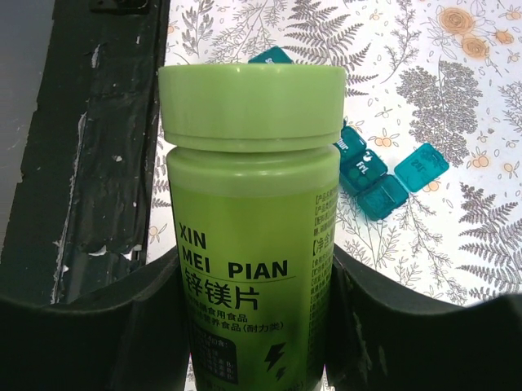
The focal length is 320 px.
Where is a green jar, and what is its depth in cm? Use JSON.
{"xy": [253, 204], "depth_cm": 7.3}
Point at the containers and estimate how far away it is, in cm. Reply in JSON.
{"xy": [375, 175], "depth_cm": 28.2}
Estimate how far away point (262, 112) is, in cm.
6.7
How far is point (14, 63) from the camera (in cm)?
35.0
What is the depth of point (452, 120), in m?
0.326
